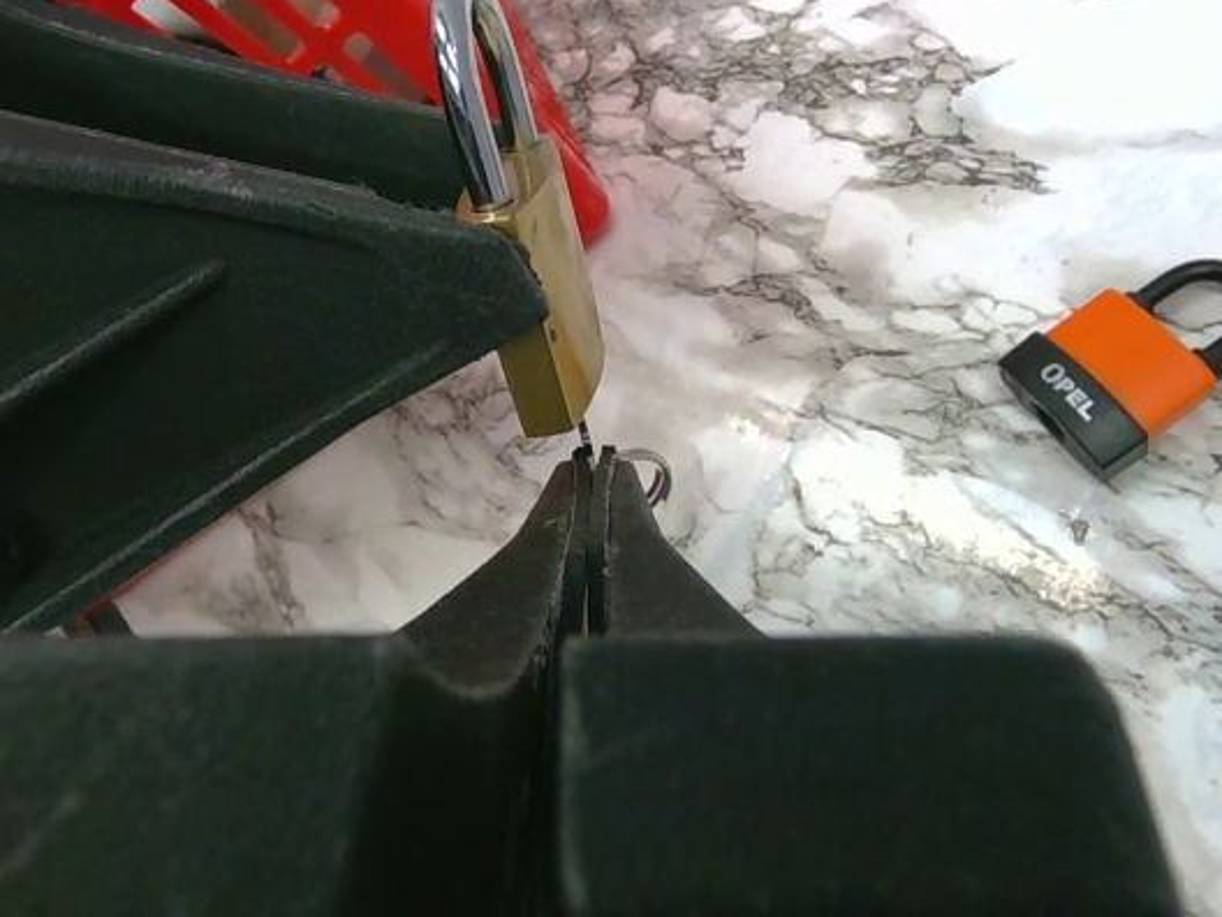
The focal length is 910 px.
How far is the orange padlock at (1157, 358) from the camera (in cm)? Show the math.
Actual span: about 4.1 cm
Opposite edges: (1099, 295), (1198, 402)
Apparent span = sqrt((1198 - 1099)^2 + (402 - 295)^2) = 146 px
Depth = focal length * actual span / apparent span = 910 * 4.1 / 146 = 25.6 cm
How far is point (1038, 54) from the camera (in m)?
0.33
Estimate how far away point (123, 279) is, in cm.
9.9
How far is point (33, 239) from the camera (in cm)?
9.5
